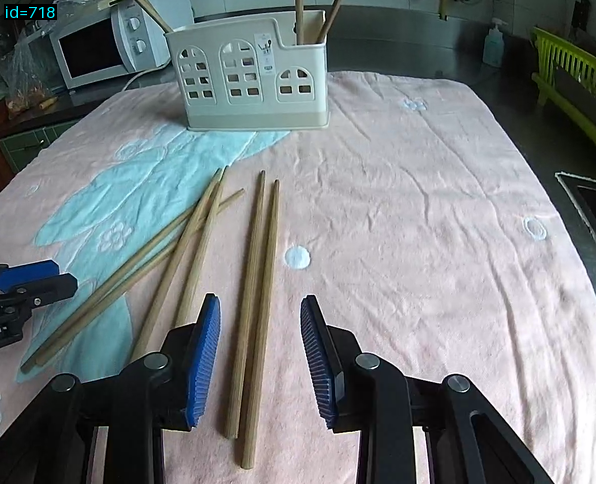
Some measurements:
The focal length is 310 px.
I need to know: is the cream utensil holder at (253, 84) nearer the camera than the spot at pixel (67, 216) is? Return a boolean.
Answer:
False
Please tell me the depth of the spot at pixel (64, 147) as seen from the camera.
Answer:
416 mm
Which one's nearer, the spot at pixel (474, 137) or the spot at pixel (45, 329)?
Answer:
The spot at pixel (45, 329)
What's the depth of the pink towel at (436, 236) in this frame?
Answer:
239 mm
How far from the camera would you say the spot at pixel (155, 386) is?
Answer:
69 mm
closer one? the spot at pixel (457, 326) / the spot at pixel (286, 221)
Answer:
The spot at pixel (457, 326)
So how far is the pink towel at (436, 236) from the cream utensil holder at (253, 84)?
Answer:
261 mm
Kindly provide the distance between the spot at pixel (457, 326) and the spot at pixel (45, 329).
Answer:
311 mm
